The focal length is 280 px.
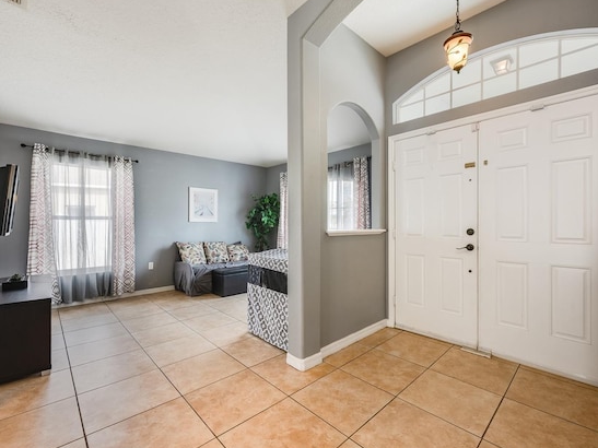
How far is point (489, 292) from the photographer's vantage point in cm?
239

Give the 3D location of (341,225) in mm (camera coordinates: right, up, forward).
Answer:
(829, -31, 5245)

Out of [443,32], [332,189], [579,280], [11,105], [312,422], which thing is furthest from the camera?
[332,189]

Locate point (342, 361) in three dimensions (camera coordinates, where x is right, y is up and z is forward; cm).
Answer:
(38, -118, 238)

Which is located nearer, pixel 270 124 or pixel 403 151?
pixel 403 151

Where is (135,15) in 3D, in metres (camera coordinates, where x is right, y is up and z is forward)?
(-1.21, 1.54, 2.12)

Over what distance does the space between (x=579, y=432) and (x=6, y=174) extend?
457 cm

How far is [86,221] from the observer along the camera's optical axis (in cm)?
457

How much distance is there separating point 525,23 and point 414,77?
95cm

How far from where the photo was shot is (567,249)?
1.99 m

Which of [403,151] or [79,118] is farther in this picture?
[79,118]

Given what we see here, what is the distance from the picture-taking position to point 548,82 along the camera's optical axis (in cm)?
206

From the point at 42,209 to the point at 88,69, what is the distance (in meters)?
2.56

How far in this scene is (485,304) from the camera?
240 cm

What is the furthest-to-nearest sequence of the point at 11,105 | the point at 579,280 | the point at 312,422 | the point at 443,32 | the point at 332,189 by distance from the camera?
1. the point at 332,189
2. the point at 11,105
3. the point at 443,32
4. the point at 579,280
5. the point at 312,422

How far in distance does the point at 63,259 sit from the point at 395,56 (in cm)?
537

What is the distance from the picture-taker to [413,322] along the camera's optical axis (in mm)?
2910

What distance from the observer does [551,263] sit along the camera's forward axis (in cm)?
207

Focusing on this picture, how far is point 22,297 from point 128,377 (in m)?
1.08

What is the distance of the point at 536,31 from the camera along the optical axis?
209 centimetres

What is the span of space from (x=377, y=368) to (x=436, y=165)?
1.96 meters

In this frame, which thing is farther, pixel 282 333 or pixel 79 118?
pixel 79 118

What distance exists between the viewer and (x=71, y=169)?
4462 millimetres
